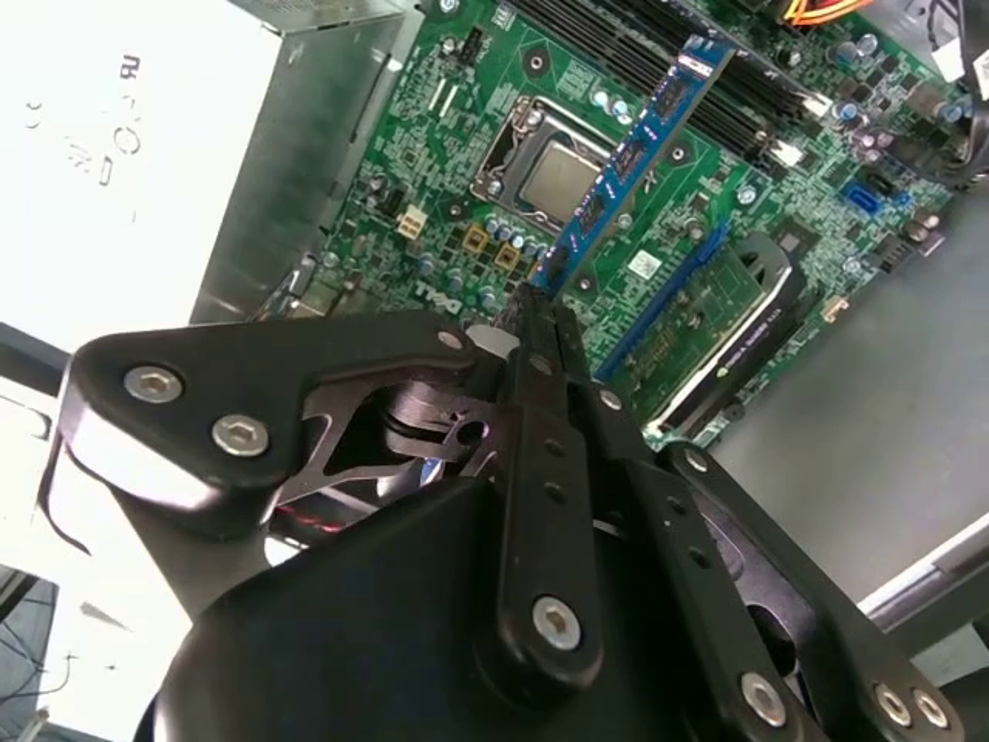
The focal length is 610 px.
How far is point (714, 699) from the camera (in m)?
0.066
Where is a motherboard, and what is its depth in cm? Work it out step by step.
Position in the image: (516, 96)
Endpoints: (391, 95), (877, 274)
Apparent size = √((877 - 391)² + (274 - 95)²) = 518 px
Real size ≈ 24.8 cm
Depth = focal length · real size / apparent size = 610 · 24.8 / 518 = 29.2 cm
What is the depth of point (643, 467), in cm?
10.5
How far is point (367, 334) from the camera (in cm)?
10.6
